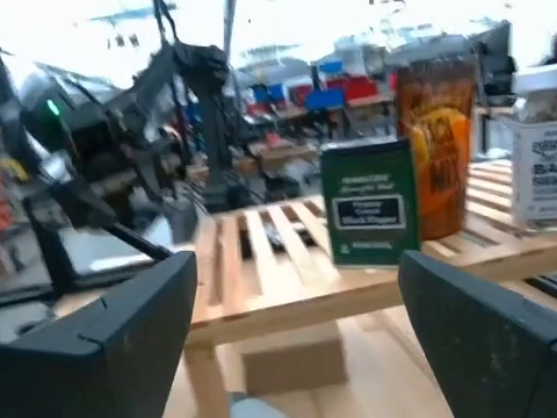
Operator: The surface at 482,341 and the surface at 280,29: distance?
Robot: 439.0cm
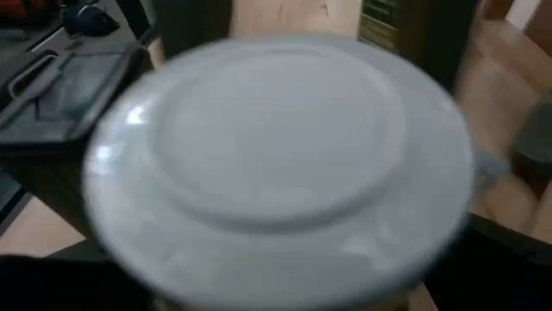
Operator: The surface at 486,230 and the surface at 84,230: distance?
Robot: 14.2cm
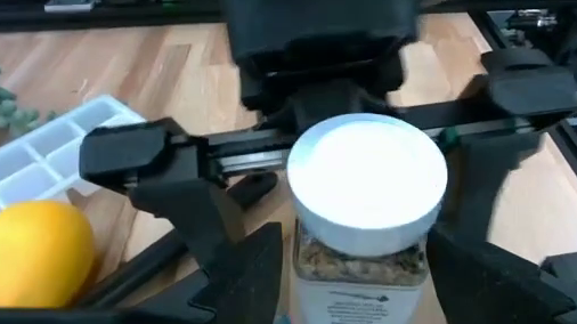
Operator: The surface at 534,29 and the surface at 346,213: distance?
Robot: 45.0cm
